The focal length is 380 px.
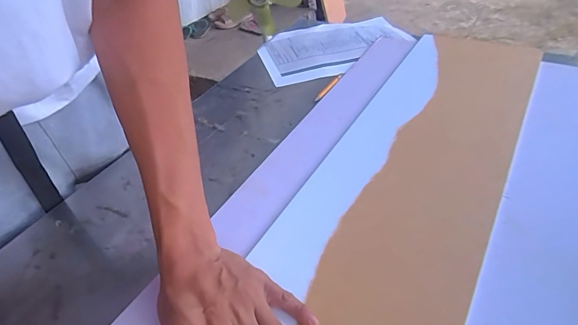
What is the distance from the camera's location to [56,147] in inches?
17.50

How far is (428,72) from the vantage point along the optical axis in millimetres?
611

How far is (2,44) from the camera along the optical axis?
202 millimetres

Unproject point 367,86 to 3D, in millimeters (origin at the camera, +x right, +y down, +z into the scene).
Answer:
(125, -123, 610)

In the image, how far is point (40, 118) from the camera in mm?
413

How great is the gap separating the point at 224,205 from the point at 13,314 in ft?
0.726

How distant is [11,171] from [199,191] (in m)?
0.245

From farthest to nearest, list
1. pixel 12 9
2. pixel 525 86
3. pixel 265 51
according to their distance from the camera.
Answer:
1. pixel 265 51
2. pixel 525 86
3. pixel 12 9

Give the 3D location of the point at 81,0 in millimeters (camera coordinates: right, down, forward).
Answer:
(-142, -111, 259)

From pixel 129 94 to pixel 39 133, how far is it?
0.610 ft

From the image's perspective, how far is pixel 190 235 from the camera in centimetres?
33.4

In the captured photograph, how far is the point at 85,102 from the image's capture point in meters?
0.447

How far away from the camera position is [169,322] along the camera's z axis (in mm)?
304

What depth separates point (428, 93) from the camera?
1.828 ft

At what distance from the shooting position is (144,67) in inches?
11.86

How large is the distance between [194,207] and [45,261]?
189 millimetres

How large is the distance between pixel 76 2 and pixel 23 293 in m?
0.286

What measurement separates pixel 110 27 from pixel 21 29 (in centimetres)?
9.1

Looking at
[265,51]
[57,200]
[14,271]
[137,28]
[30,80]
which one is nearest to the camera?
[30,80]

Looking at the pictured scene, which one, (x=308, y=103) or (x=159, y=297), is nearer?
(x=159, y=297)

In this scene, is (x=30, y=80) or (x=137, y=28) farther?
(x=137, y=28)

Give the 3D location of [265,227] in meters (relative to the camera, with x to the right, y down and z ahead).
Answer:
(-0.026, 0.073, 0.422)

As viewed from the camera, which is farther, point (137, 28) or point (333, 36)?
point (333, 36)
